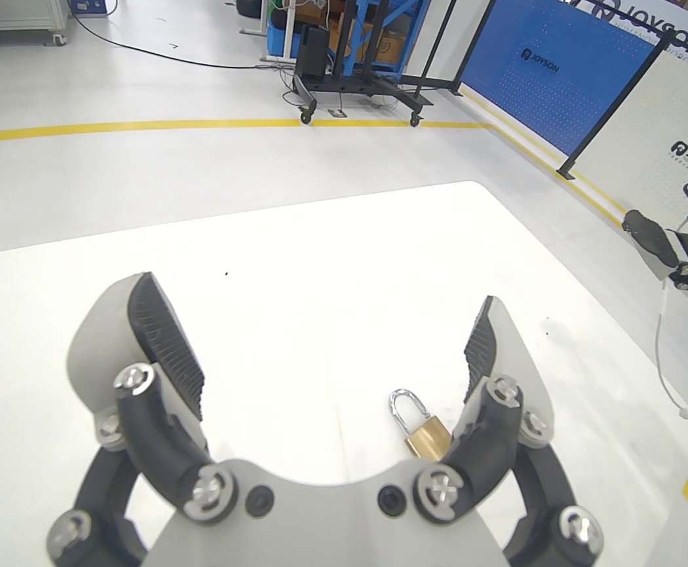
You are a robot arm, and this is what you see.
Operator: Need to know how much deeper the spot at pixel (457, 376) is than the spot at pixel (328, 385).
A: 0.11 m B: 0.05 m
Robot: B
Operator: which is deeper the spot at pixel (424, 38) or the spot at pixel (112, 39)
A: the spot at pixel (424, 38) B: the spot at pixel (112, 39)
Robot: A
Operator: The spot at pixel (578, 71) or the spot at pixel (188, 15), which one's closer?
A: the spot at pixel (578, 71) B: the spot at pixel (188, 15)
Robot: A
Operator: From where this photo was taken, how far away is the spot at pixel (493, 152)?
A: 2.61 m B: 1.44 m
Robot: A
